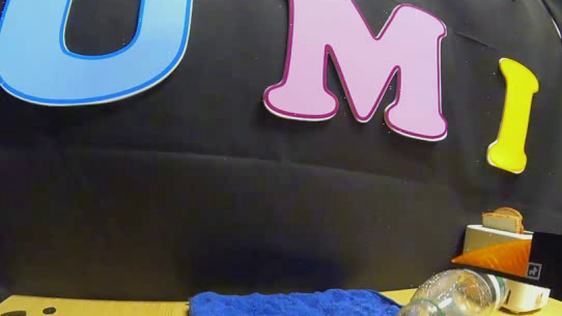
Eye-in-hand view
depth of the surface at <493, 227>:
23.6 in
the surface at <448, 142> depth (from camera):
23.0 in
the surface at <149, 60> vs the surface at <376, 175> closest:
The surface at <149, 60>
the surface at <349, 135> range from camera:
20.5 in
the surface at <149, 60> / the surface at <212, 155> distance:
6.9 in
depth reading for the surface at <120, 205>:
16.8 in
